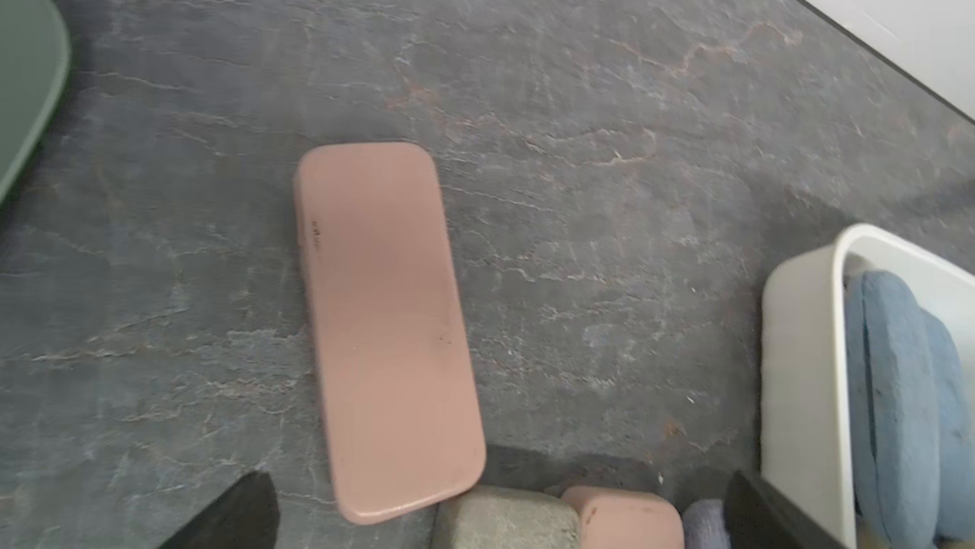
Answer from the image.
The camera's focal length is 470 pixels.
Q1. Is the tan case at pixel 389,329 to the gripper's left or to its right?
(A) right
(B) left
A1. (B) left

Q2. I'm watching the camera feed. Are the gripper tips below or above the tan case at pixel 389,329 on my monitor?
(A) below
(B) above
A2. (A) below

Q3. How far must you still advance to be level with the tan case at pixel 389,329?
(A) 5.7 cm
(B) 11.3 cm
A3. (B) 11.3 cm

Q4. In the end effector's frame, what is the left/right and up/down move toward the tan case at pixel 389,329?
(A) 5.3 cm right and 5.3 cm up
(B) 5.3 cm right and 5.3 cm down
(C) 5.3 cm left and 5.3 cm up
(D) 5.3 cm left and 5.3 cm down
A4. (D) 5.3 cm left and 5.3 cm down

